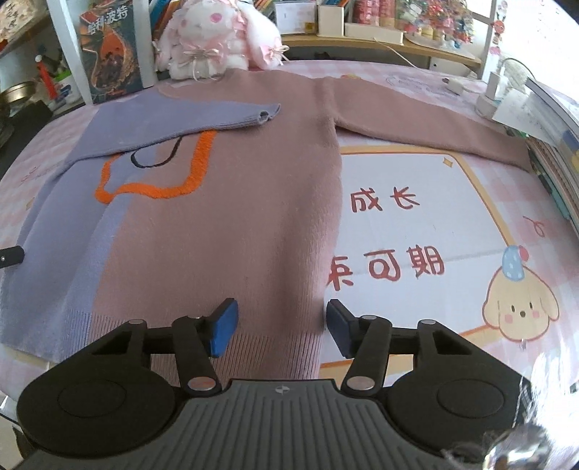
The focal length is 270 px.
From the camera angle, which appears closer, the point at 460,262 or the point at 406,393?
the point at 406,393

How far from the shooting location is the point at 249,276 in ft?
0.568

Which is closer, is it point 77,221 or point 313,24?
point 77,221

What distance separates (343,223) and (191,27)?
413 millimetres

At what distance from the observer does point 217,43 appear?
349mm

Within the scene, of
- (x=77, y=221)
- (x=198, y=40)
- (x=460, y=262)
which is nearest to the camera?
(x=460, y=262)

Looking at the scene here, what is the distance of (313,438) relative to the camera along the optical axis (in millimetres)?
40

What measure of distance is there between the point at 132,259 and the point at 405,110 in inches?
13.67

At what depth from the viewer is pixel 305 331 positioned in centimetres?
14.4

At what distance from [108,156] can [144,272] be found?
0.614ft

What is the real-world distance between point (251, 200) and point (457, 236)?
17.2 centimetres

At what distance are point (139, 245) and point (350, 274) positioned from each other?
0.518ft

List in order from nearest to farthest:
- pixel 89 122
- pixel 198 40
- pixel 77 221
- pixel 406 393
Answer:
pixel 406 393, pixel 77 221, pixel 198 40, pixel 89 122

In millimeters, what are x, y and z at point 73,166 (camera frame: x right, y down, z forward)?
(-272, -98, 268)

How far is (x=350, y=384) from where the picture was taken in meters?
0.055

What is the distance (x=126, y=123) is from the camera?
1.041 ft

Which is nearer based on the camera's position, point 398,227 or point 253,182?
point 398,227

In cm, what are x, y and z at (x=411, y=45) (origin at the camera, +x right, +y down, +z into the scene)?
(28.2, -41.9, 41.4)

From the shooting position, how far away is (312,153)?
0.237 metres

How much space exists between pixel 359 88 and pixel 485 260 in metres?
0.278

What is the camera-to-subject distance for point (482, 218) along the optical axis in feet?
0.645

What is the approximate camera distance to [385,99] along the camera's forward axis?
12.06 inches

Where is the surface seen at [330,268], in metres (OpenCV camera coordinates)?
(0.033, 0.018, 0.175)
